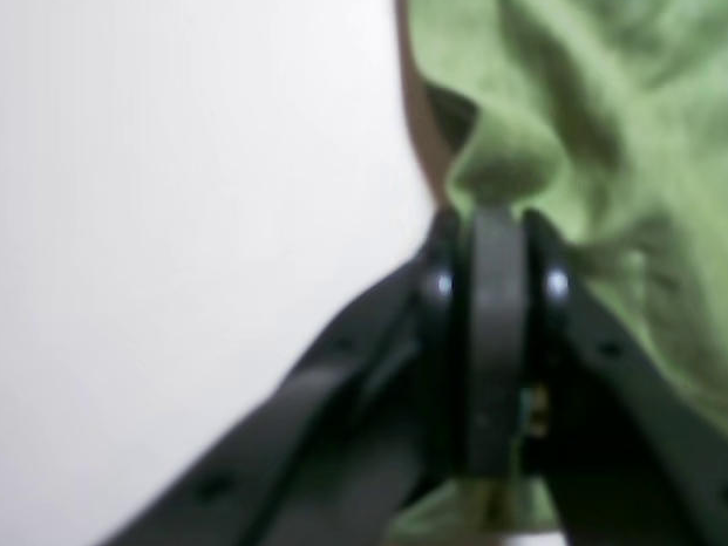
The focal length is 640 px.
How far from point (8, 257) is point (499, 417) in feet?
0.337

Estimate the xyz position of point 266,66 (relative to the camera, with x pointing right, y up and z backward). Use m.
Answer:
(-0.019, 0.042, -0.136)

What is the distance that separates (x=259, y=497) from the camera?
0.062 meters

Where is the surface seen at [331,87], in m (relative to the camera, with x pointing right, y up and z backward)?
(-0.006, 0.038, -0.135)

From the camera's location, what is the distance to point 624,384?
7.4 cm

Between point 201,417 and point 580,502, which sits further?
point 201,417

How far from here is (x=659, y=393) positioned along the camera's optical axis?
7.3 centimetres

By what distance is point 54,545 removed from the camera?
0.452ft

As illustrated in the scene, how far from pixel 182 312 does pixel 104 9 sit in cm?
6.2

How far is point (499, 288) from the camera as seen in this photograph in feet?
0.321

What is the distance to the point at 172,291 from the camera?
137 millimetres

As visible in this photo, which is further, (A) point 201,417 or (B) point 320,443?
(A) point 201,417

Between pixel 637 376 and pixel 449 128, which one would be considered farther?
pixel 449 128

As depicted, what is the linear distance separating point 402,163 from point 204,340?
5.4 cm

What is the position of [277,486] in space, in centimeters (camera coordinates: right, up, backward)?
(-0.8, -2.1, -6.4)

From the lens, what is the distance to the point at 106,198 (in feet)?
0.454

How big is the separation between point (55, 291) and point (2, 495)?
0.138ft

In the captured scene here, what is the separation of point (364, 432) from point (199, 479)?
2.3 cm

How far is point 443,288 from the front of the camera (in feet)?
0.322

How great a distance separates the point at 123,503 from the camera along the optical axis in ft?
0.446

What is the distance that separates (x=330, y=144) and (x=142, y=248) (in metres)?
0.043
